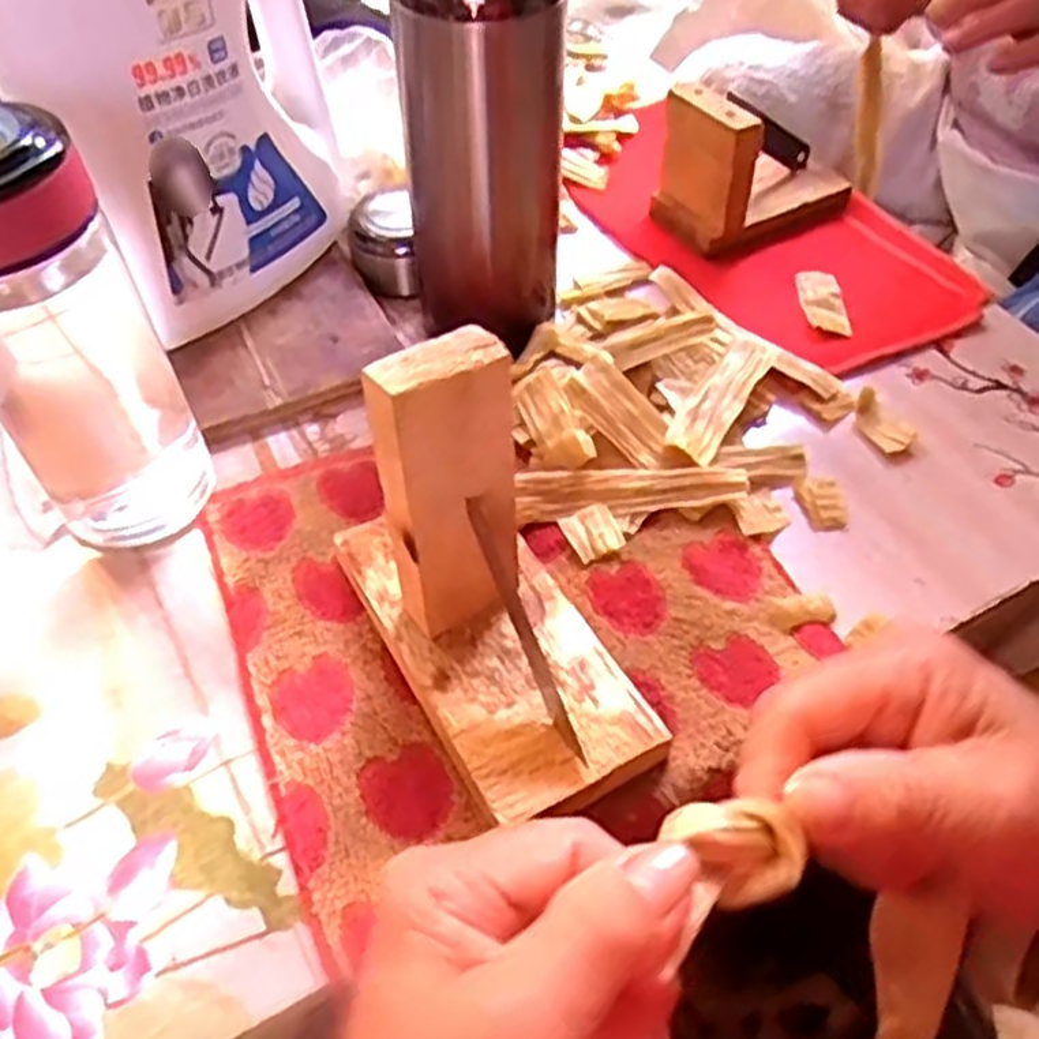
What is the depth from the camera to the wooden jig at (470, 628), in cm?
32.0
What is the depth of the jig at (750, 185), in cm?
54.2
